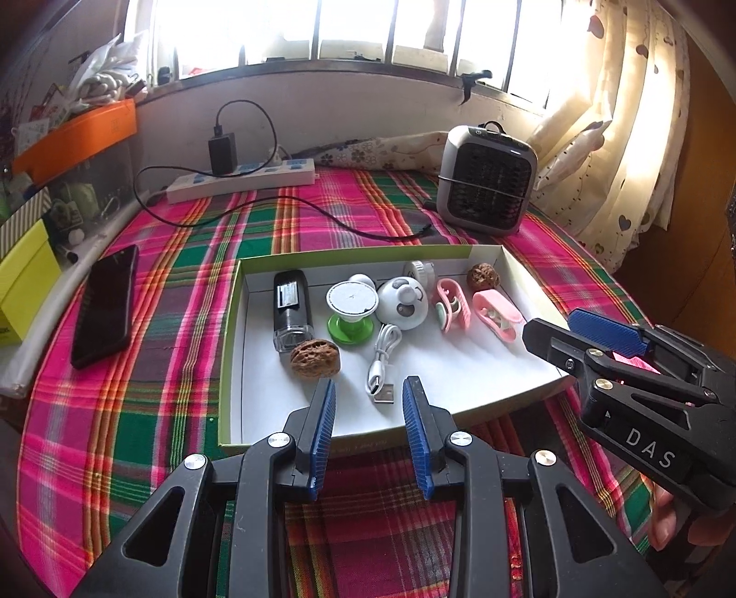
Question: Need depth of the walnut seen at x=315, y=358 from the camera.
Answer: Around 6.2 inches.

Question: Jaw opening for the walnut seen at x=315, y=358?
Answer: Around 1.2 inches across.

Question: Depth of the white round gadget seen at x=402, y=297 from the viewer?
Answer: The camera is 7.9 inches from the white round gadget seen at x=402, y=297.

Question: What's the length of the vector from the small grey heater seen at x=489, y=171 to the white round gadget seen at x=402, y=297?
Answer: They're about 8.2 inches apart.

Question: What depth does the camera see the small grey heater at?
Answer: 11.0 inches.

